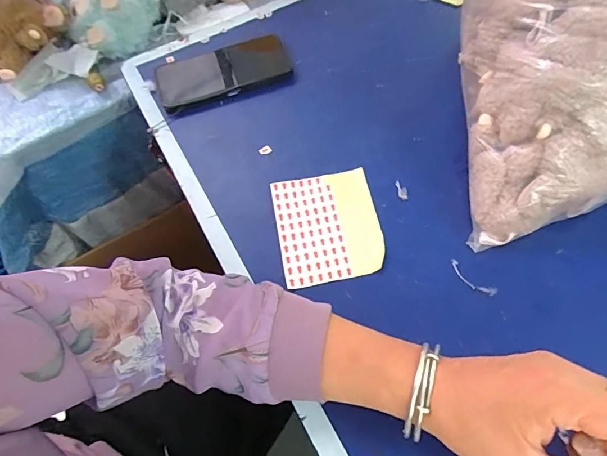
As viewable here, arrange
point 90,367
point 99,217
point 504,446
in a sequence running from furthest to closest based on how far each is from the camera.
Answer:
1. point 99,217
2. point 90,367
3. point 504,446

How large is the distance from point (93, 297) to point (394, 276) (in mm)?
245

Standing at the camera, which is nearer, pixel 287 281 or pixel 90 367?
pixel 90 367

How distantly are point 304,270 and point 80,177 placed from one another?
15.83 inches

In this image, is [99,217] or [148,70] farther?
[99,217]

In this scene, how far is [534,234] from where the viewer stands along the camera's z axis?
377mm

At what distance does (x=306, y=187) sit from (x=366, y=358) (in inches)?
8.16

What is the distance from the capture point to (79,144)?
1.864ft

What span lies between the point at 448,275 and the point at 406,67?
281 mm

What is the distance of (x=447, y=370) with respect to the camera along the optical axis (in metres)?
0.27

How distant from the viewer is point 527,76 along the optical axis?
0.33 meters

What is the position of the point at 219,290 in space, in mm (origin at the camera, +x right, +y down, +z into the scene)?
(-65, 49, 322)

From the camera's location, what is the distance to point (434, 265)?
38.1 cm

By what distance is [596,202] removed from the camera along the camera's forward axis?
355 millimetres

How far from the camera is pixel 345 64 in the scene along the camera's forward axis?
0.53 meters

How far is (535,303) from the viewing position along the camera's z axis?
35.2 centimetres

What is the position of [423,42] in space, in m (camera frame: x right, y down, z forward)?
(0.156, -0.239, 0.521)

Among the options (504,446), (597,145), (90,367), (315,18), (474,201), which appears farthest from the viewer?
(315,18)

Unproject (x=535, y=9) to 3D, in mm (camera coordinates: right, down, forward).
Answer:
(196, -184, 334)

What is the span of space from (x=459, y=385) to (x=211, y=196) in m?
0.31

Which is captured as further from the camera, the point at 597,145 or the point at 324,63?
the point at 324,63

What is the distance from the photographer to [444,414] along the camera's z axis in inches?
9.79

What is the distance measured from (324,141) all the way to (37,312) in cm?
31.4
